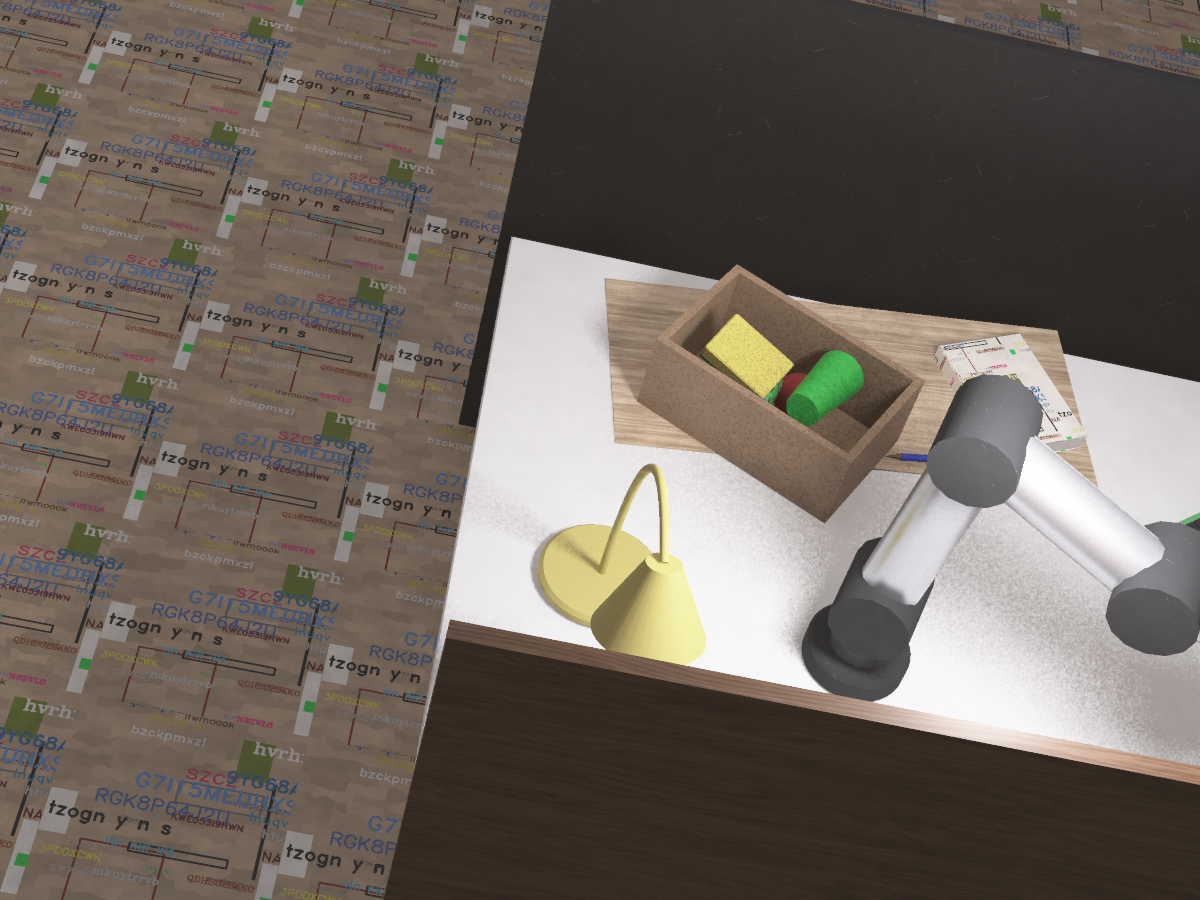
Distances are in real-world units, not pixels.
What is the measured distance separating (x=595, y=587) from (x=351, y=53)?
2.148m

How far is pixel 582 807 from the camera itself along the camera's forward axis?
1.922 meters

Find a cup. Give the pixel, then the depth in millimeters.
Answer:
(825, 387), 2674 millimeters

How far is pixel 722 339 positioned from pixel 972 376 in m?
0.414

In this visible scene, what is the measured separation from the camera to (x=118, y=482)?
3.479m

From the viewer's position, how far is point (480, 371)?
361.4 cm

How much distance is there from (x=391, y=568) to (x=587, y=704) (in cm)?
170.3

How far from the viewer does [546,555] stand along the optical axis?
2536mm

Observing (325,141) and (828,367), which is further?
(325,141)

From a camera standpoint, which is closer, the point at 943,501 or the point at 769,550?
the point at 943,501

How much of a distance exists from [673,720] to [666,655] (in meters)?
0.373

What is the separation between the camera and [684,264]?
3388mm

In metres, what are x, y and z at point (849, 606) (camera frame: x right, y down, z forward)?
(0.289, 0.181, 2.406)

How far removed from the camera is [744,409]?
2.652 meters

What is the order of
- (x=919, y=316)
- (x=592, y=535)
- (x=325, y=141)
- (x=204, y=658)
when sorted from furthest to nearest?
(x=325, y=141) > (x=204, y=658) > (x=919, y=316) > (x=592, y=535)

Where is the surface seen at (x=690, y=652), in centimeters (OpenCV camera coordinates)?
(9.6, 21.4, 219.8)

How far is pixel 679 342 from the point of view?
2732mm

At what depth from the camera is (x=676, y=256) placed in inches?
132.96
